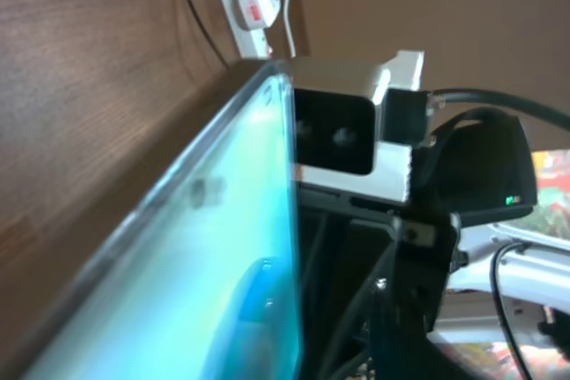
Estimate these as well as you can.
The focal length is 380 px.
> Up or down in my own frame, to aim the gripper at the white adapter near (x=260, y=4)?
up
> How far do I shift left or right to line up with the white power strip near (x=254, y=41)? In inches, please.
2.0 inches left
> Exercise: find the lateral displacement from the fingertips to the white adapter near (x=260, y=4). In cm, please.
3.9 centimetres left
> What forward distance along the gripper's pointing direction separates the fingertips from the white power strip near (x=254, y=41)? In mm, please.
425 millimetres
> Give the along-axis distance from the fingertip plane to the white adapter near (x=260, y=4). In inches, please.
15.4 inches
